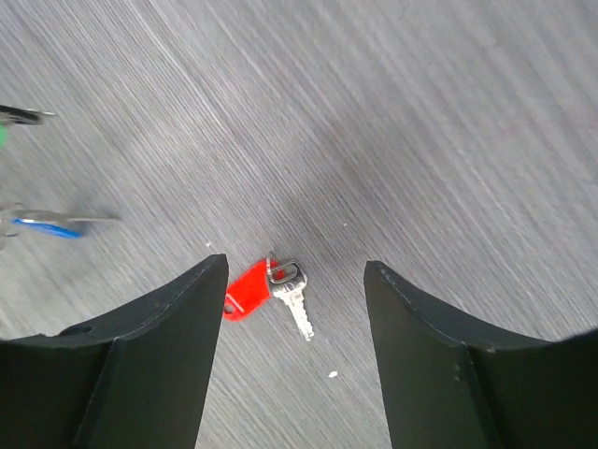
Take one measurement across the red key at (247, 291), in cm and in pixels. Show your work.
True size: about 2.1 cm
Edges: (237, 279), (259, 306)
Size in pixels = sqrt((259 - 237)^2 + (306 - 279)^2) = 35 px
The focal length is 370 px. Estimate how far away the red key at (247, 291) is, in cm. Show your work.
Distance from the camera = focal length * true size / size in pixels = 370 * 2.1 / 35 = 22.2 cm
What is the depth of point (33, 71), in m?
0.224
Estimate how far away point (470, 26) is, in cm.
20.7
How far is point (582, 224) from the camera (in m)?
0.213
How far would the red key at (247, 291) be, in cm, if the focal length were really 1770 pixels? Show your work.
Distance from the camera = focal length * true size / size in pixels = 1770 * 2.1 / 35 = 106.2 cm
